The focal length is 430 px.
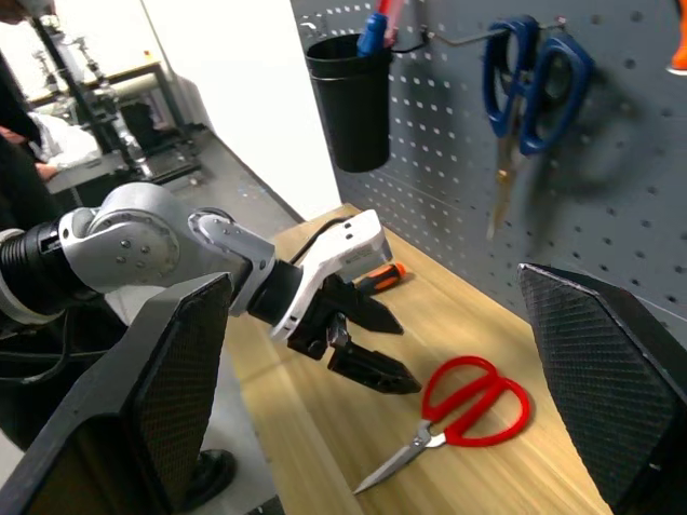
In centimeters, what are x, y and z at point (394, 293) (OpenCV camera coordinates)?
(6.3, 4.4, 53.1)

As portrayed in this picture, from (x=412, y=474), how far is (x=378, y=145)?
302 mm

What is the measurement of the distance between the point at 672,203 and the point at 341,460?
306 millimetres

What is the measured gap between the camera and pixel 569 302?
8.3 cm

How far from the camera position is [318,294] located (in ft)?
1.039

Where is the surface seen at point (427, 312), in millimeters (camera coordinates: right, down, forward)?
(95, 63, 488)

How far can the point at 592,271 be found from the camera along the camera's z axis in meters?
0.331

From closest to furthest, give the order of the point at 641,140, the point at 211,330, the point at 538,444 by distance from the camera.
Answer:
the point at 211,330 < the point at 641,140 < the point at 538,444

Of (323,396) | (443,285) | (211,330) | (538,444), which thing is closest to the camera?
(211,330)

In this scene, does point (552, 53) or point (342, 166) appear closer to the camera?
point (552, 53)

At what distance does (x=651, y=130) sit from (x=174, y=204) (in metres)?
0.294

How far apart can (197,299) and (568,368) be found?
0.073 m

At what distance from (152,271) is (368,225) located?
0.491ft

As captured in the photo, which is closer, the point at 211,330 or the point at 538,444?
the point at 211,330

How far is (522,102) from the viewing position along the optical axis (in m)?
0.293

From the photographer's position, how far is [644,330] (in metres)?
0.068

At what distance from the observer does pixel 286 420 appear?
0.413 meters

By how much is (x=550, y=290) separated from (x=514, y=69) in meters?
0.242

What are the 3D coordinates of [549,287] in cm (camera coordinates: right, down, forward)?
(4.4, 0.6, 9.1)

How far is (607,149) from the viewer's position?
27.4 centimetres

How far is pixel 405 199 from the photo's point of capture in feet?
1.890

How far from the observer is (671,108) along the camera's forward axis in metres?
0.231

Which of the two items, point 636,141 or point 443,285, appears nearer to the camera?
point 636,141
